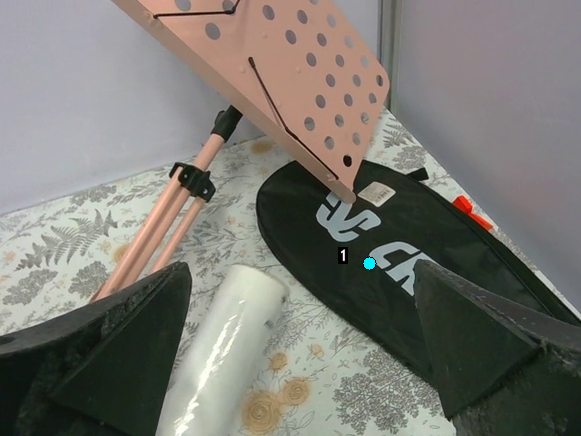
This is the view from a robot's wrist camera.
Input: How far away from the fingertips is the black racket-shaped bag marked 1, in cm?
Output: 35.4 centimetres from the fingertips.
